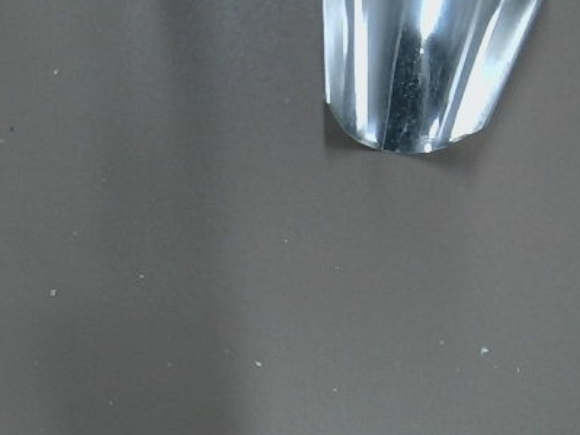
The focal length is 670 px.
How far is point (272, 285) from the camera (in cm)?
31.2
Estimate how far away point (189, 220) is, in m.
0.314
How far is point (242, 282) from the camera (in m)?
0.313
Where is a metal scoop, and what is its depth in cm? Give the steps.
Pixel: (433, 41)
Opposite edges: (324, 46), (522, 46)
Span in the image = 522 - 324 = 198 px
Real span ~ 8.1 cm
Depth = focal length * real span / span in the image = 670 * 8.1 / 198 = 27.4 cm
